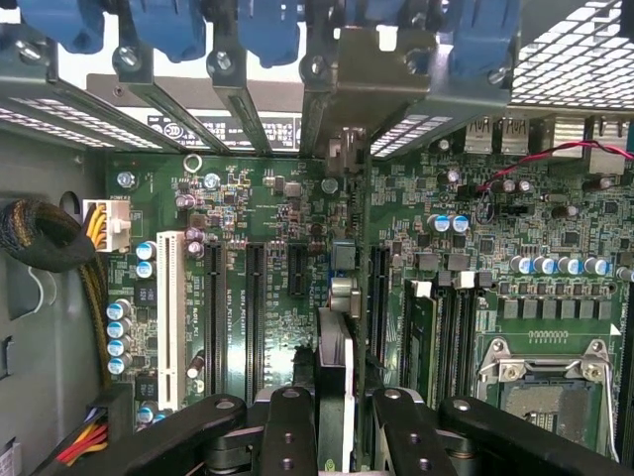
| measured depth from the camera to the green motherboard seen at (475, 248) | 20 cm |
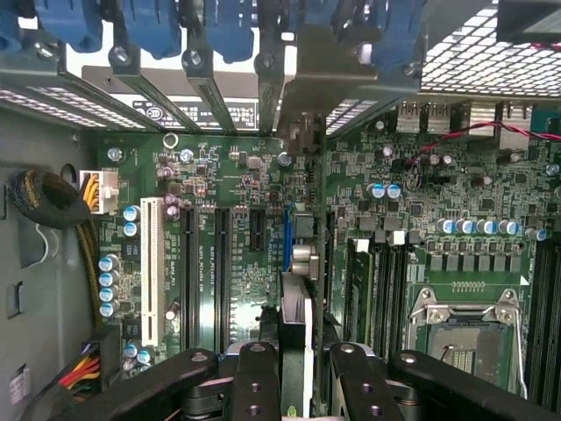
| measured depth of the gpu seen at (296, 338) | 12 cm |
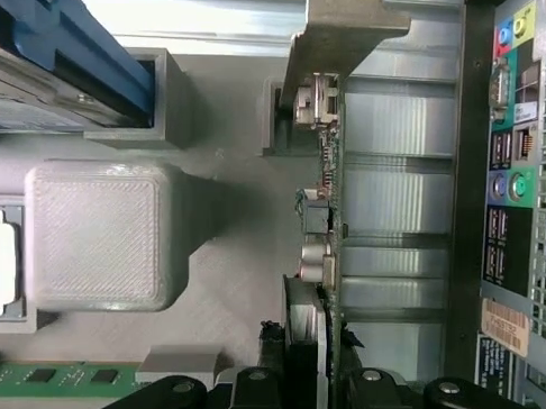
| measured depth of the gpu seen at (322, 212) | 14 cm |
